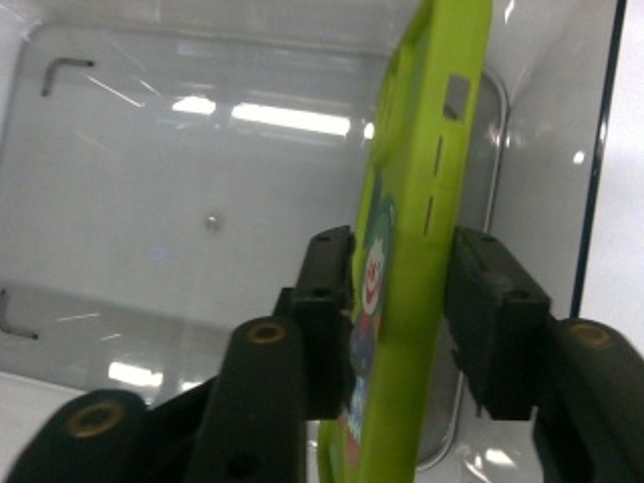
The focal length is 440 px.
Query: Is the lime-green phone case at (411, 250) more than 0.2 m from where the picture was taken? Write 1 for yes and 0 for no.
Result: 0
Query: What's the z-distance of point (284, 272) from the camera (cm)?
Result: approximately 18.5 cm
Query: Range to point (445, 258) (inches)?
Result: approximately 3.7 in
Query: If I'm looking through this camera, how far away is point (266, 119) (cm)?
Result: approximately 19.0 cm
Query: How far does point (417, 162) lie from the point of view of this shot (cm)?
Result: approximately 9.2 cm
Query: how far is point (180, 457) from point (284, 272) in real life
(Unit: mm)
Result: approximately 123 mm
